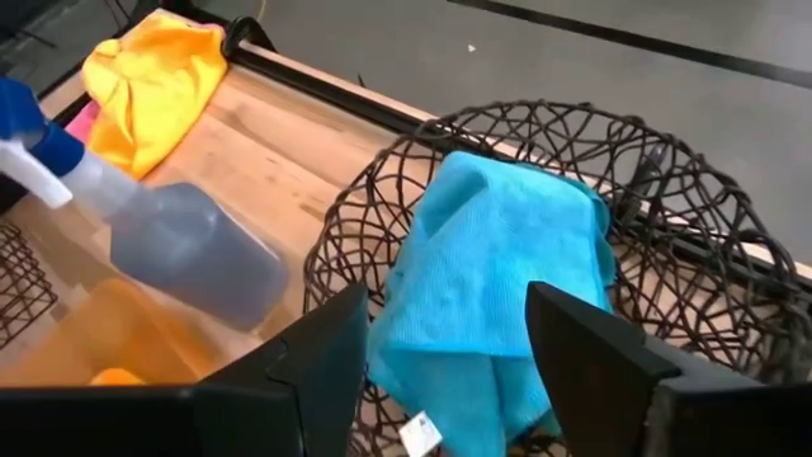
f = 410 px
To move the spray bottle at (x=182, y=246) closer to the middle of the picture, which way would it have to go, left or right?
Right.
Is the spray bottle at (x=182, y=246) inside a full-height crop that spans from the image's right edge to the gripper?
No.
